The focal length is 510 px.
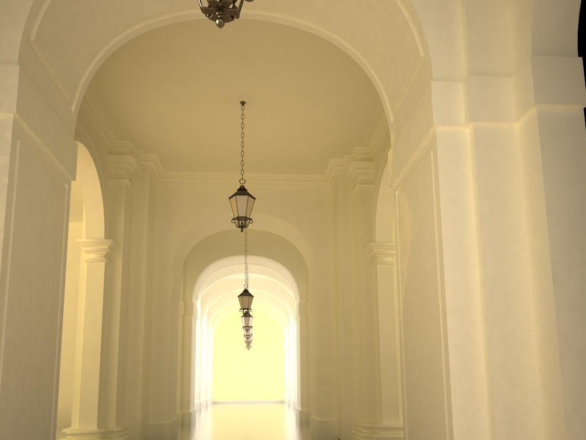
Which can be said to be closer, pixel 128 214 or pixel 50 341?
pixel 50 341

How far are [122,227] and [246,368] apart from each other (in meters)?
28.6

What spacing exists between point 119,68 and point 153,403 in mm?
7263

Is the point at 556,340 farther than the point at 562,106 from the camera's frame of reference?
No

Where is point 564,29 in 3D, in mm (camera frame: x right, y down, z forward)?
(2285, -1581, 4615)

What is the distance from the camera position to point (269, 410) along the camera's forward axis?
23619 mm

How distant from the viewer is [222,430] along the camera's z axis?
13.8m

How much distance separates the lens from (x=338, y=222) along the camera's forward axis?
1248 cm

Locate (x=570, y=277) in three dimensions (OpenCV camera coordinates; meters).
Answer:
(2.17, 0.44, 3.98)

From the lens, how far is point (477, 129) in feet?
15.2

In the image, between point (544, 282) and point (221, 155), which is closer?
point (544, 282)

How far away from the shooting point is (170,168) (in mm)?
13038

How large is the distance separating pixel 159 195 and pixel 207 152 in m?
1.95

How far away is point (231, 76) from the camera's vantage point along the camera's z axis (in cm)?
941

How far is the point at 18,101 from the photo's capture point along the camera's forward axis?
448 cm

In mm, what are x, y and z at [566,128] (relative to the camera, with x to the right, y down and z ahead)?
(2246, -734, 4371)

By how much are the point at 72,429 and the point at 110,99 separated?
6395mm

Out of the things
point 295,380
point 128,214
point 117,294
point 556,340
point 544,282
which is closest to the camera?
point 556,340

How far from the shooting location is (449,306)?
424 cm

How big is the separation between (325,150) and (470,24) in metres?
7.29

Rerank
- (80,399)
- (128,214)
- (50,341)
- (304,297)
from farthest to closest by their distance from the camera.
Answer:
(304,297)
(128,214)
(80,399)
(50,341)

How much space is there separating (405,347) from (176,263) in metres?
9.04

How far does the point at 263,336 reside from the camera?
38.4 m
